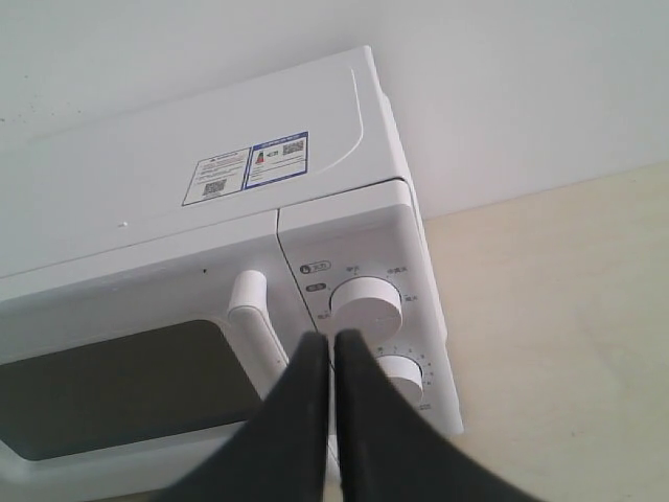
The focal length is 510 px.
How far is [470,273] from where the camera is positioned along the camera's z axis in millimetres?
599

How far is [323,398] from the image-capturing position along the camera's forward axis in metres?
0.09

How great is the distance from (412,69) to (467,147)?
126 millimetres

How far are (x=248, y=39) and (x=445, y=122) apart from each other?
9.53 inches

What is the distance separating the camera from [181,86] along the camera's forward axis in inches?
22.32

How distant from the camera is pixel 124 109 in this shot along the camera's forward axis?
581 mm

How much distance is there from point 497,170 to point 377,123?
0.33 meters

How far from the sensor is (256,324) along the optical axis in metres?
0.30

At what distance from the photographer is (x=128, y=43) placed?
0.54m

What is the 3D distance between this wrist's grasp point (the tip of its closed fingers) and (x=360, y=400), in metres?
0.04

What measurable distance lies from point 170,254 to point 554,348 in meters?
0.37

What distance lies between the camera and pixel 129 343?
13.96 inches

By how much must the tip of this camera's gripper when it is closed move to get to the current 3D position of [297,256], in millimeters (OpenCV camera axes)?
(-23, -17, 190)

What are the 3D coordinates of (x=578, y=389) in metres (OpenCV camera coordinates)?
(0.213, 0.138, 0.450)

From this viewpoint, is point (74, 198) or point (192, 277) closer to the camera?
point (192, 277)

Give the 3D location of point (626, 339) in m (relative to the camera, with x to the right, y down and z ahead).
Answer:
(0.269, 0.100, 0.475)

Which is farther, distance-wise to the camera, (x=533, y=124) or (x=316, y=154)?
(x=533, y=124)

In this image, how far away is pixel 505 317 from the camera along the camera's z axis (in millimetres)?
535

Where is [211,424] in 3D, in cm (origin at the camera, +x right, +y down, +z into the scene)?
(-9.9, 15.9, 42.5)

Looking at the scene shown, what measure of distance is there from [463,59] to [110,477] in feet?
1.75

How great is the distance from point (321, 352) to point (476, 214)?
2.017ft

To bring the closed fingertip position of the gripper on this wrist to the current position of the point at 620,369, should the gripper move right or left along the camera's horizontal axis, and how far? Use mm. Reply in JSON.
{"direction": "right", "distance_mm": 249}

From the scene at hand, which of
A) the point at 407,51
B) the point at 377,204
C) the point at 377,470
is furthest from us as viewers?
the point at 407,51

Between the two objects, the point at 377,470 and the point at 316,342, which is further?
the point at 316,342

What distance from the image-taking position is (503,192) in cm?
67.3

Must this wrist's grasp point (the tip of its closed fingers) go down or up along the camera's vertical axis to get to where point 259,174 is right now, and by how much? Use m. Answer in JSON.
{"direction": "up", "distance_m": 0.073}

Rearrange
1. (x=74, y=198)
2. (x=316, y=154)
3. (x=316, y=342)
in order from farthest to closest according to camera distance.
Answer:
1. (x=74, y=198)
2. (x=316, y=154)
3. (x=316, y=342)
